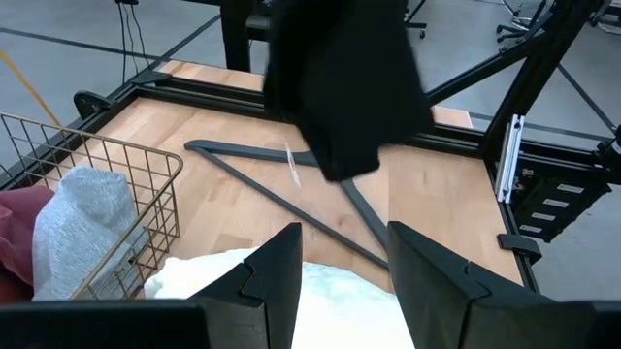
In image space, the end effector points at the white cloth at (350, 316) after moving down.
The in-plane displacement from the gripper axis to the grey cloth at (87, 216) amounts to 27.5 cm left and 11.2 cm down.
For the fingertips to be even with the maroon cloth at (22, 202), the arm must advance 24.4 cm.
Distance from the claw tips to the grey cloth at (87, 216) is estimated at 37.5 cm.
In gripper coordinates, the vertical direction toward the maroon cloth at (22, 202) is down.
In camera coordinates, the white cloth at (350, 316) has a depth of 29.1 cm.
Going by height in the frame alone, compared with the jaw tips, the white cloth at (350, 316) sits lower.
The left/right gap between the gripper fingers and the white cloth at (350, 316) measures 2.4 cm right.
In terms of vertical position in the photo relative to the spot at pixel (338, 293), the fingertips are further up.
